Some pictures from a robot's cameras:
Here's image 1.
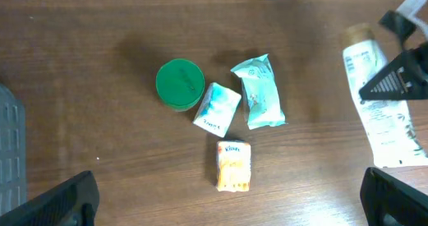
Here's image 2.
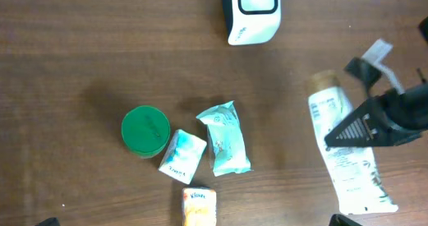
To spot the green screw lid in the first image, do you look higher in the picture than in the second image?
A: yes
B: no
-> A
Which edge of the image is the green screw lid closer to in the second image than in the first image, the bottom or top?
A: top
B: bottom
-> B
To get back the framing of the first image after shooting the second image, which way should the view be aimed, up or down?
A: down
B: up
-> A
